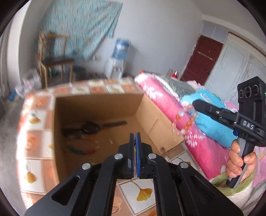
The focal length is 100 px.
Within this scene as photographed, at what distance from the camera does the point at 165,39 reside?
1786 mm

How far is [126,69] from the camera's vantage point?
6.548ft

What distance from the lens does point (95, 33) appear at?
48.35 inches

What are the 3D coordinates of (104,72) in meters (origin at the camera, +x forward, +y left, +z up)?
(1.806, 0.551, 0.759)

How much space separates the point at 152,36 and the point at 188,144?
6.859 feet

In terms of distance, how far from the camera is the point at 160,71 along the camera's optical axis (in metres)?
2.38

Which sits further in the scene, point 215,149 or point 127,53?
point 127,53

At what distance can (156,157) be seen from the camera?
76mm

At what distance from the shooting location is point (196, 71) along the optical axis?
2.31 meters

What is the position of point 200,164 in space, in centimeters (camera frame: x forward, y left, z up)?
(33.8, -30.0, -23.2)

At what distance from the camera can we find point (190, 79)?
8.222 feet

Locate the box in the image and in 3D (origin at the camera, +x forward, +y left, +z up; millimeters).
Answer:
(100, 119), at (341, 115, -28)

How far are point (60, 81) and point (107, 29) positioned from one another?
112.6cm

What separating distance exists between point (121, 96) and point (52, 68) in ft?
5.45

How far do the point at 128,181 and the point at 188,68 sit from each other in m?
3.15

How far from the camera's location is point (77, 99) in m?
0.25

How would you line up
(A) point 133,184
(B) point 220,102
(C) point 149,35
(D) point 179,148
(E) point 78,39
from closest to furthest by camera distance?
(A) point 133,184 < (D) point 179,148 < (B) point 220,102 < (E) point 78,39 < (C) point 149,35

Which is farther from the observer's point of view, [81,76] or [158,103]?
[81,76]
